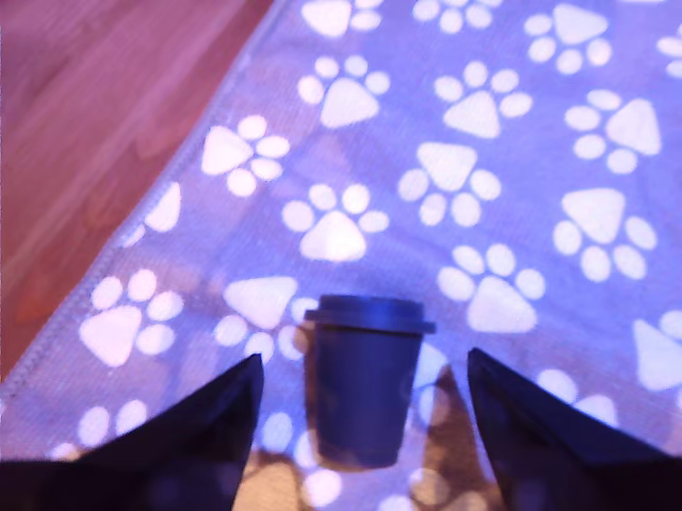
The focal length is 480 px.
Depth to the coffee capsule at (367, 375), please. 11.9 cm.
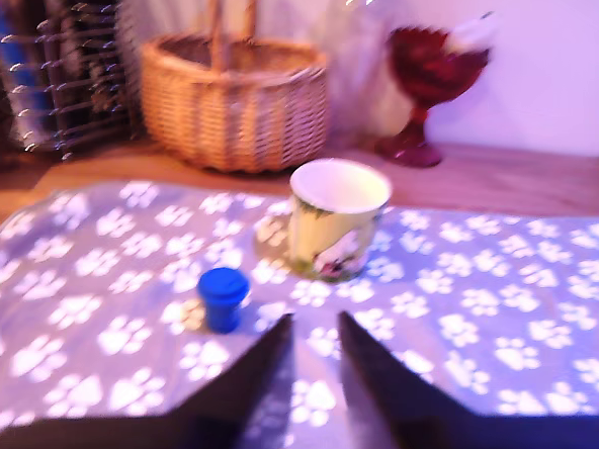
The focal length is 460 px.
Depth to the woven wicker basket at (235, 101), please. 46.2 cm.
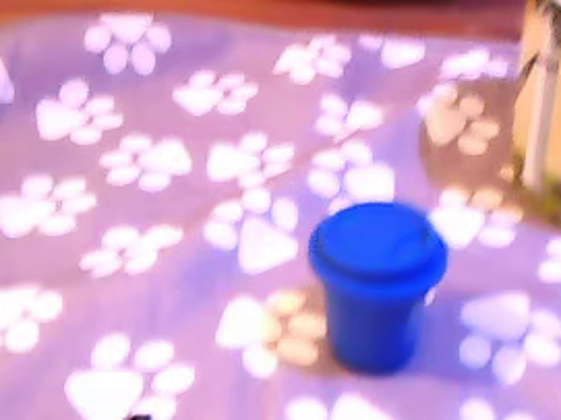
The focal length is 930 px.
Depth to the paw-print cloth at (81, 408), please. 24.5 cm.
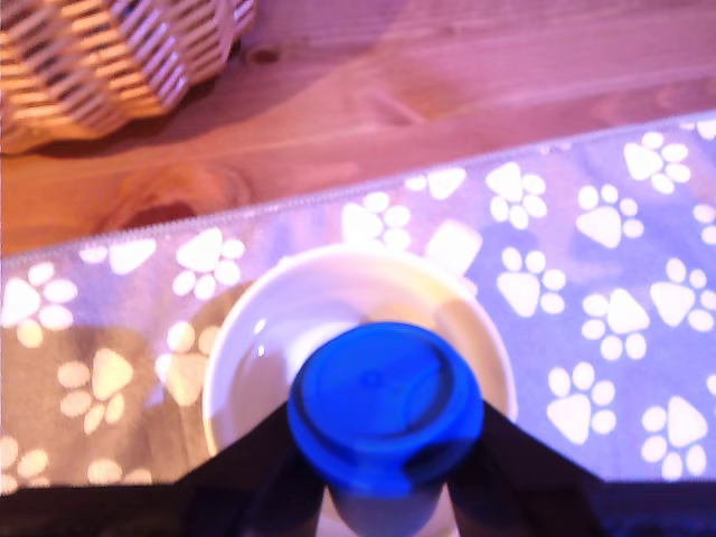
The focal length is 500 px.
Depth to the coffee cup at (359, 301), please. 16.6 cm.
